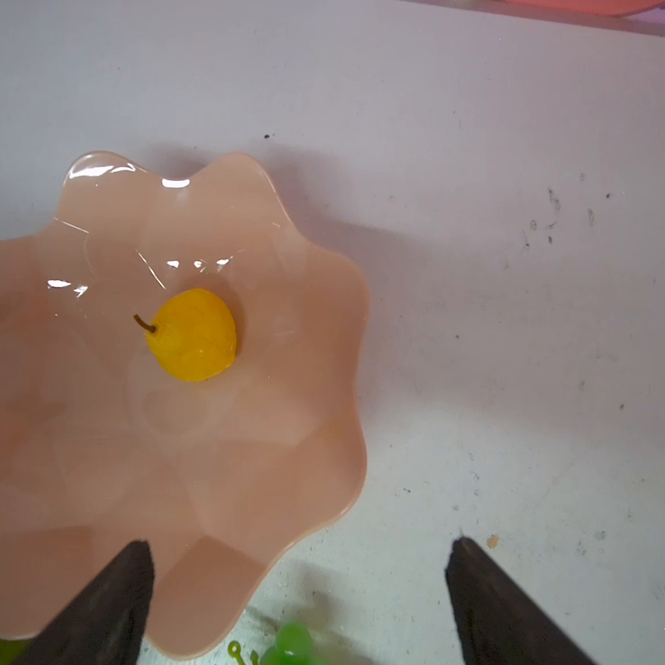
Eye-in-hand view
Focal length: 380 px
Input: Width across the yellow lemon-like fruit, please. Use centimetres.
Output: approximately 5.0cm
Input: How far into the scene is the fruit bowl, counting from the camera? Use centimetres.
Output: approximately 24.2cm
Input: what depth is the yellow lemon-like fruit at
Use centimetres.
Output: approximately 22.2cm
